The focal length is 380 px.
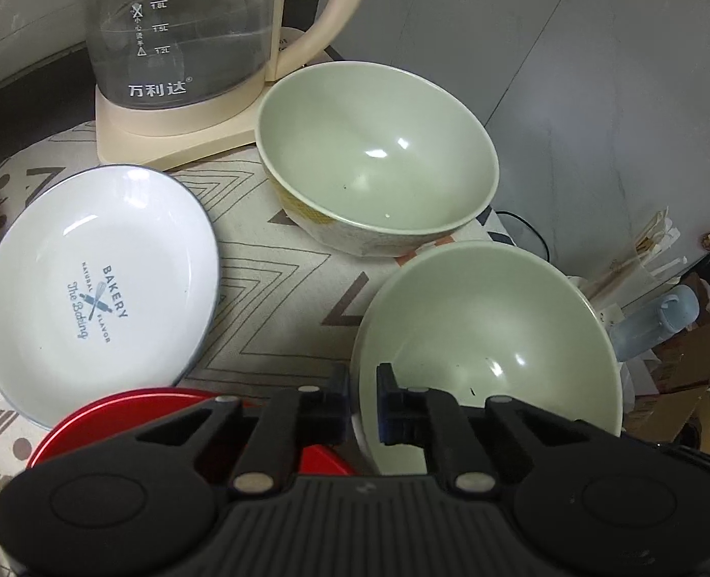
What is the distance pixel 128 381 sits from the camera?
0.614ft

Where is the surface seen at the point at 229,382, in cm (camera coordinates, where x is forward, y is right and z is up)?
(20.0, -7.0, -5.3)

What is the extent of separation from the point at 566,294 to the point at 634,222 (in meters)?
0.659

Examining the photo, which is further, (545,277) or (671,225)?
(671,225)

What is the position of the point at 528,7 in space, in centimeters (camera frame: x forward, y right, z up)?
(51.9, 33.0, 53.9)

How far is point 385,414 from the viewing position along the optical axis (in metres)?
0.109

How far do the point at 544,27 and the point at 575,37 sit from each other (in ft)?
0.254

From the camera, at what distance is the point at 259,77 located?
0.807ft

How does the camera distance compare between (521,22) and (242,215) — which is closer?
(242,215)

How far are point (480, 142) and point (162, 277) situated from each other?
22.4 cm

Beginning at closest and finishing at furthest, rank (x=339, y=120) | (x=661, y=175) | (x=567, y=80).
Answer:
(x=339, y=120)
(x=661, y=175)
(x=567, y=80)

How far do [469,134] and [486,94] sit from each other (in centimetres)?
65.5

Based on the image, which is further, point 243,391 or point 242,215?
point 242,215

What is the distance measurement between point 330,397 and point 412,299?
0.307 ft

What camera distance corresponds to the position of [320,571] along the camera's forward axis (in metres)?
0.041

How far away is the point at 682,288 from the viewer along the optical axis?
0.413m

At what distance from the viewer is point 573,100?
0.634 metres

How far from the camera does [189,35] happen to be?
0.171m

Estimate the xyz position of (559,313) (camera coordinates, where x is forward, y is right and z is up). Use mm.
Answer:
(192, 115, -15)

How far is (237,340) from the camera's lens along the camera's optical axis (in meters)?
0.211

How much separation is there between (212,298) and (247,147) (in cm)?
14.4

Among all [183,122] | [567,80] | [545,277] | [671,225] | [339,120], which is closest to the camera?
[545,277]

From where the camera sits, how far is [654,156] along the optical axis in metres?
0.527
